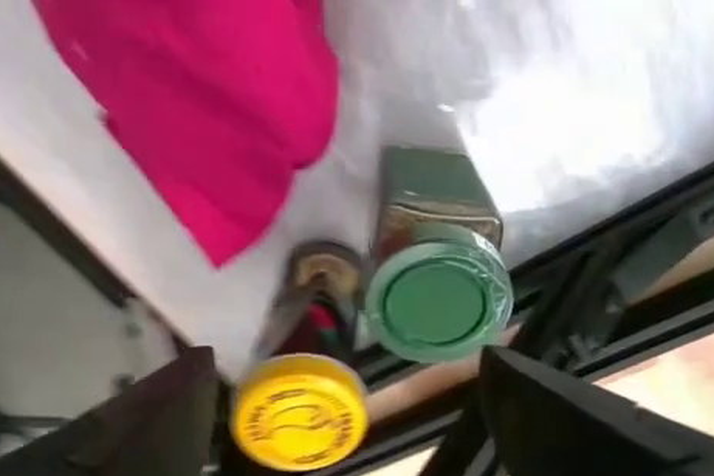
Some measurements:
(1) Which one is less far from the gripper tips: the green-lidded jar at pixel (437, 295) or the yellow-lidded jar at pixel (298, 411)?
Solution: The green-lidded jar
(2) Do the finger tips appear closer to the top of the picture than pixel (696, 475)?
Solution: Yes
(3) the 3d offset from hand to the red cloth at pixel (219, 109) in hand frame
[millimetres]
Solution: Left 41 millimeters, up 50 millimeters, forward 97 millimeters
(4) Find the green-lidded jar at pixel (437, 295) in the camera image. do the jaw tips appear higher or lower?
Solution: Lower
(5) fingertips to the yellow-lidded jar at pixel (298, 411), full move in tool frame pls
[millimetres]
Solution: Left 12 millimeters, down 52 millimeters, forward 58 millimeters
